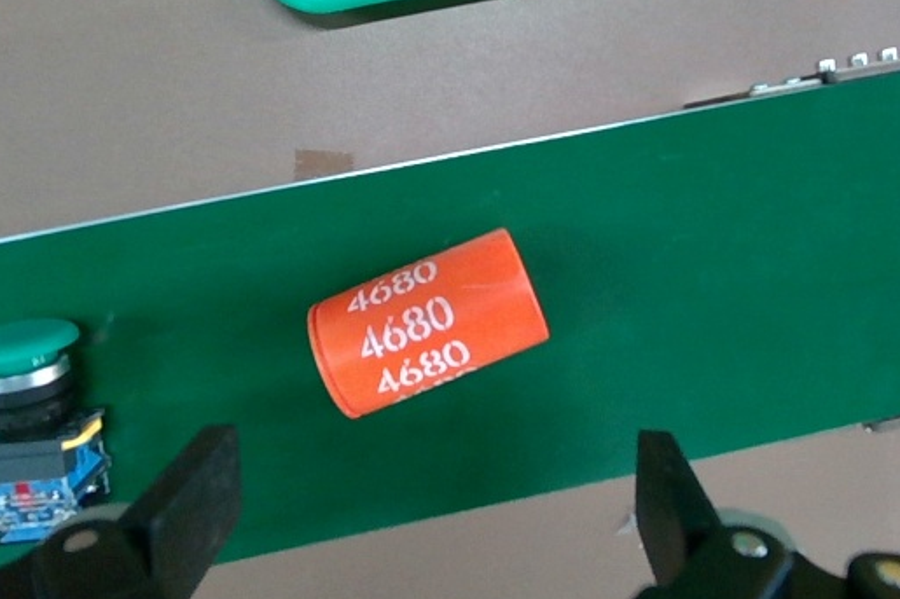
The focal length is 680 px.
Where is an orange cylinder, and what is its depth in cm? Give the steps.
Location: (429, 322)
Edge pixels: (318, 368), (530, 281)
Apparent span = √((530 − 318)² + (368 − 281)²) = 229 px
True span ≈ 7.4 cm
Depth = focal length × true span / apparent span = 680 × 7.4 / 229 = 22.0 cm
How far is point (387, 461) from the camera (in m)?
0.280
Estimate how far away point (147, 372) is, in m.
0.270
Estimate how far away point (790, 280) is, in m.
0.287
